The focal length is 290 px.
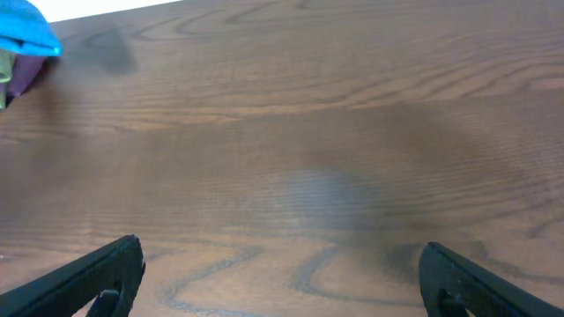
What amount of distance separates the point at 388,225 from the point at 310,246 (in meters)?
0.082

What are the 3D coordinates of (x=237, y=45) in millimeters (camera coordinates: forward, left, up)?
(485, 71, 190)

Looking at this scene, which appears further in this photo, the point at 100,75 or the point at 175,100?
the point at 100,75

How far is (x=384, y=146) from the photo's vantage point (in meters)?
0.340

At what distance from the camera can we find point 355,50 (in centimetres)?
43.2

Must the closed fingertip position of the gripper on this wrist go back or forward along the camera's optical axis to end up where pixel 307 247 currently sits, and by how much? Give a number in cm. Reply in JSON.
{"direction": "forward", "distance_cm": 19.9}

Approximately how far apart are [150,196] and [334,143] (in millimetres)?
240

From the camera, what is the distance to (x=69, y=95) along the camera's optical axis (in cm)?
49.1

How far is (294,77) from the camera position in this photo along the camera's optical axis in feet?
1.388

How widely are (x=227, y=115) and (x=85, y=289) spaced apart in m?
0.351

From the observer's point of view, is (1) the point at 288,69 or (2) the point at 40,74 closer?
(1) the point at 288,69

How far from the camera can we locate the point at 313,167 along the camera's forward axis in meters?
0.341

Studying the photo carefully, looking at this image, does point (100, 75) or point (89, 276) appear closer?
point (89, 276)

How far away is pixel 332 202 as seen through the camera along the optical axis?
0.314 m

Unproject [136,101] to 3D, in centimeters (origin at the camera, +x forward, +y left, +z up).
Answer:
(45.4, 22.8, 8.9)

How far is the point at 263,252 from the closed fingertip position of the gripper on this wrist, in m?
0.214

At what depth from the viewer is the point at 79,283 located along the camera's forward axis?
0.067 m

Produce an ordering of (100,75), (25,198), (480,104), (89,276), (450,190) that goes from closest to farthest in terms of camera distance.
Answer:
(89,276), (450,190), (480,104), (25,198), (100,75)

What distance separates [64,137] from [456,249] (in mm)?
542

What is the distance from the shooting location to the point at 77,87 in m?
0.499

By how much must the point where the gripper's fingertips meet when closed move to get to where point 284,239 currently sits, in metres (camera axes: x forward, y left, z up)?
(0.207, -0.005, -0.052)

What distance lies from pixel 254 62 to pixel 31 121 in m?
0.385

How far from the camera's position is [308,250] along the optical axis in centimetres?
29.2

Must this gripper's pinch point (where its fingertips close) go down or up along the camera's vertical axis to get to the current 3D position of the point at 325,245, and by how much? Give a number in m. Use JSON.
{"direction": "down", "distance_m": 0.055}

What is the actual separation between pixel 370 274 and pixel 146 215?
26.1 cm

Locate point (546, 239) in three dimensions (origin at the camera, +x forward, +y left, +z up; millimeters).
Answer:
(262, -247, -76)

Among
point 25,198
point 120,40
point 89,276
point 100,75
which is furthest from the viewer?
point 120,40
